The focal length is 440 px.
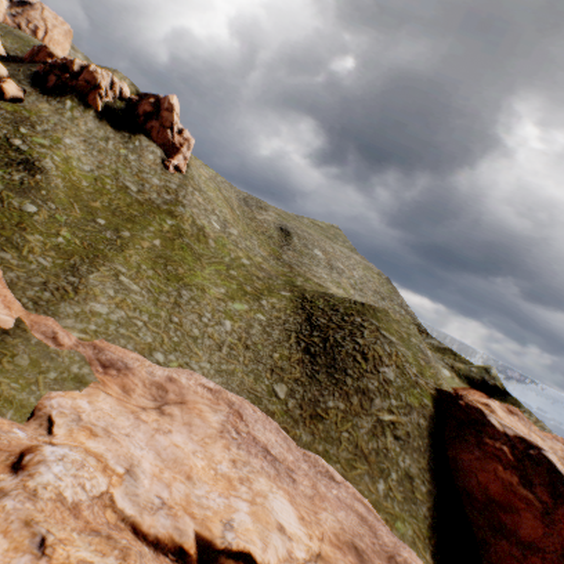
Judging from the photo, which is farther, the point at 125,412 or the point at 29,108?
the point at 29,108

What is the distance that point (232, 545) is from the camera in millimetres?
19185

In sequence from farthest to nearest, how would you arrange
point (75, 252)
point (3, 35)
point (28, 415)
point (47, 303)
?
point (3, 35) → point (75, 252) → point (47, 303) → point (28, 415)

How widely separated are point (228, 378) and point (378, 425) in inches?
500

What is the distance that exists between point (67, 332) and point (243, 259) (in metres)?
28.1

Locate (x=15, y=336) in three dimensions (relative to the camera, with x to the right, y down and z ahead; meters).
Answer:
(-15.86, 3.21, 25.17)

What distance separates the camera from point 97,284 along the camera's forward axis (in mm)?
33585

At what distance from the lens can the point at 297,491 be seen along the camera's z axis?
25565 mm

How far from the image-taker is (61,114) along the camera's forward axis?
53.7 metres

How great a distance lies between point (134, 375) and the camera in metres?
27.6

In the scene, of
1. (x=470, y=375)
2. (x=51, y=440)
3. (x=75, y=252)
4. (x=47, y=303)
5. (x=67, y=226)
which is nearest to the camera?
(x=51, y=440)

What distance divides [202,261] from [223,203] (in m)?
23.2

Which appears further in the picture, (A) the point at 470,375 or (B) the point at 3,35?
(B) the point at 3,35

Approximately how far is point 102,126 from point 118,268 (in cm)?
3050

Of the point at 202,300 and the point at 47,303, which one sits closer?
the point at 47,303

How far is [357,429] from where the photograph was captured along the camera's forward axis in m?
35.4

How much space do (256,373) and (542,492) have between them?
22128mm

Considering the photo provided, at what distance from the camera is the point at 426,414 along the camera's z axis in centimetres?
4035

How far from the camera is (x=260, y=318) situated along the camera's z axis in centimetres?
4281

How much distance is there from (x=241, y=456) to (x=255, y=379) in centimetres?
1001

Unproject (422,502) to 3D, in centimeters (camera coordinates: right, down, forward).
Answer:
(1003, 1596, 3409)

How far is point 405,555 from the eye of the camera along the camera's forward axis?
2563 centimetres

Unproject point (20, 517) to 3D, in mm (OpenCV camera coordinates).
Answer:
(-8863, 7913, 14582)
